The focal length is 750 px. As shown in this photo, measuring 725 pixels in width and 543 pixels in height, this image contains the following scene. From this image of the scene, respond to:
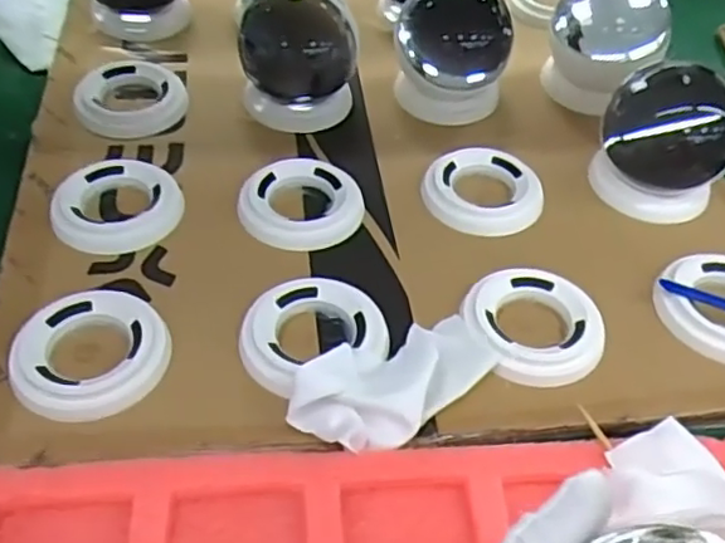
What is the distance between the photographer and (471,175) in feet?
1.499

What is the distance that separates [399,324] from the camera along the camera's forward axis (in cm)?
38.4

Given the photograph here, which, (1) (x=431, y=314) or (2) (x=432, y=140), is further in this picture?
(2) (x=432, y=140)

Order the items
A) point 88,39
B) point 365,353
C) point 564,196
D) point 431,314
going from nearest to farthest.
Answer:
point 365,353 → point 431,314 → point 564,196 → point 88,39

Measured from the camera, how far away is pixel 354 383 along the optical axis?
1.098 ft

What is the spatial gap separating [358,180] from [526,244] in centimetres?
10.9

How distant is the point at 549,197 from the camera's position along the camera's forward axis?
18.24 inches

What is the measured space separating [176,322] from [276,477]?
0.340 ft

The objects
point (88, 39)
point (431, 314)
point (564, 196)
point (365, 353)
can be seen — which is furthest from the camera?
point (88, 39)

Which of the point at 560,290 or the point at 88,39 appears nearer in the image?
the point at 560,290

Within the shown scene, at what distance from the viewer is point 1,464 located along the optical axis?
314mm

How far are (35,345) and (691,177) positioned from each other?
14.64 inches

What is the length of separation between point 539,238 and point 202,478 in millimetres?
242

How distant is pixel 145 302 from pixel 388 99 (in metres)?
0.244

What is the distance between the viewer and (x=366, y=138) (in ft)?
1.639

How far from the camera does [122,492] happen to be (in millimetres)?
306

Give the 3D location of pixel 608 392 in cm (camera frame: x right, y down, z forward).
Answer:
(12.5, 6.2, 38.0)

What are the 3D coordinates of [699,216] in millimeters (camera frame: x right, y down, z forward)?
(208, -34, 461)

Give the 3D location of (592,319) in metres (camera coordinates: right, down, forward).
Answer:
(0.117, 0.025, 0.380)

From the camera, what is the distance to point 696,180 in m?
0.443

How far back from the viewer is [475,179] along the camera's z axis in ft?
1.495

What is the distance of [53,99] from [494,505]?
1.258 feet

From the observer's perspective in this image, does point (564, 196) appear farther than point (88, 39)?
No
